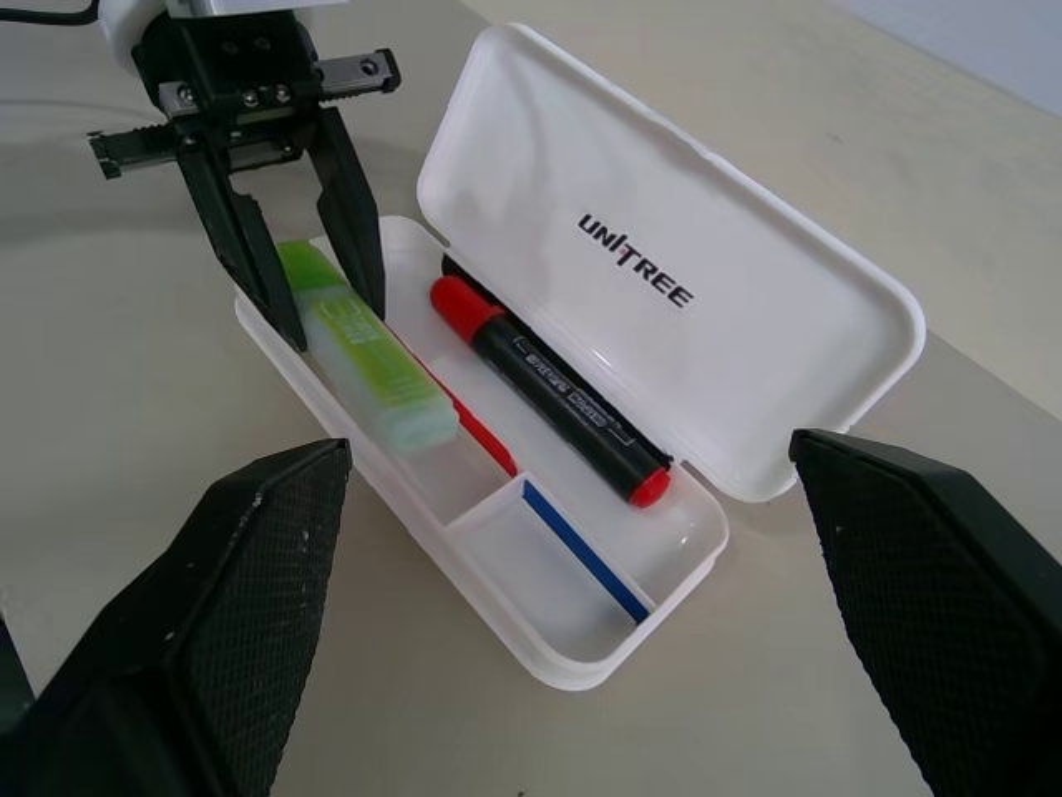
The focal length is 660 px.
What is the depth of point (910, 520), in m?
0.07
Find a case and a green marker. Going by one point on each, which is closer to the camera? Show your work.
Case: pixel (732, 327), depth ≈ 24.8 cm
Green marker: pixel (392, 397), depth ≈ 21.2 cm
Depths: 21.2 < 24.8
Closer: green marker
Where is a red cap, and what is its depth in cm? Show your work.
Location: (467, 311)
Edges: (447, 320), (475, 292)
Apparent size = √((475 - 447)² + (320 - 292)²) = 40 px
Actual size ≈ 1.7 cm
Distance = focal length · actual size / apparent size = 660 · 1.7 / 40 = 28.1 cm
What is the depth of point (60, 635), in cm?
19.0
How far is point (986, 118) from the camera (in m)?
0.59
